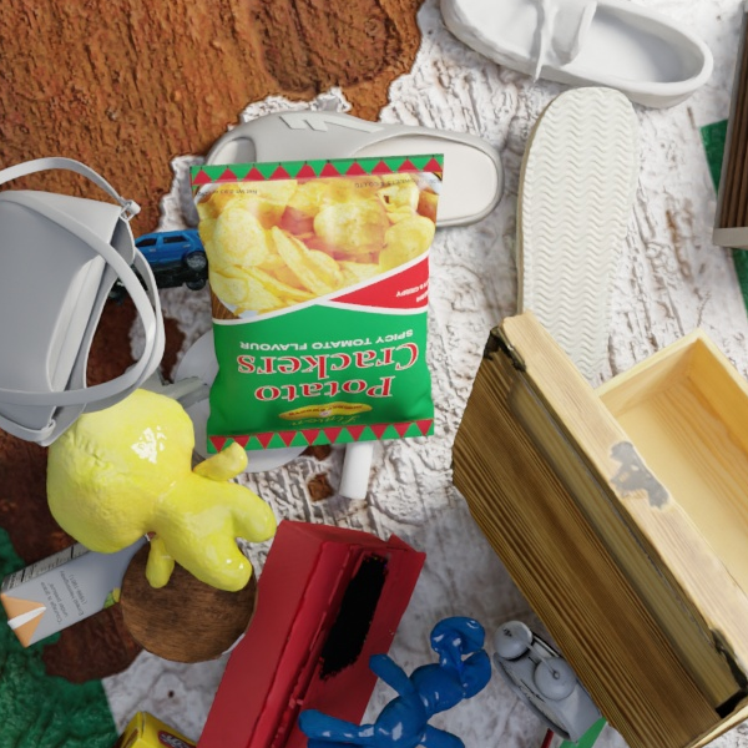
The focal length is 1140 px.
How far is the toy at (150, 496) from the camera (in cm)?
89.5
